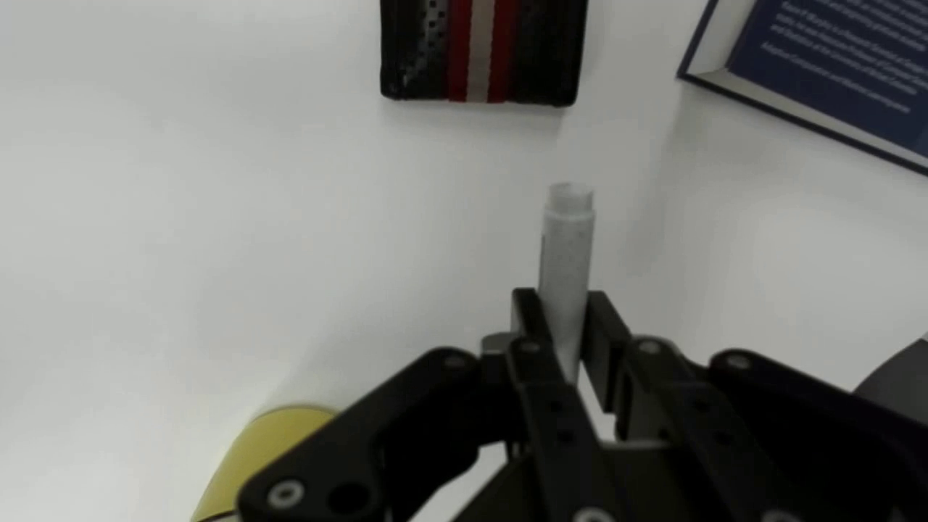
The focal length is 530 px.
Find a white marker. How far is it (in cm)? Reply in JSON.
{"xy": [567, 249], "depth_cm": 15.4}
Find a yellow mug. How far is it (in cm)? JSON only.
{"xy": [262, 442], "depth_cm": 27.4}
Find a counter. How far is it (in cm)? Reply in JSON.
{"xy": [181, 181], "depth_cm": 25.8}
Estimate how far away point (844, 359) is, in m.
0.334
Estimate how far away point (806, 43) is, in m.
0.220
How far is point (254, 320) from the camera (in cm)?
28.6
